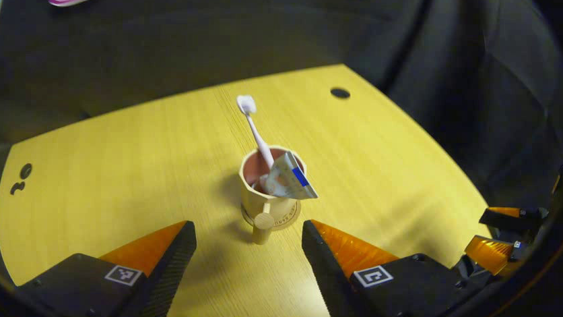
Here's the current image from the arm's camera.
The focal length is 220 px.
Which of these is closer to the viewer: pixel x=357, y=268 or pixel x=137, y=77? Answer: Pixel x=357, y=268 is nearer the lens.
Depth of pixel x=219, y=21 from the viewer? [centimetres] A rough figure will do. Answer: Depth: 30 centimetres.
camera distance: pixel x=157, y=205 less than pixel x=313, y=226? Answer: no
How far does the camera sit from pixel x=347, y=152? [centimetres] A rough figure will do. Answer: It's roughly 42 centimetres from the lens.
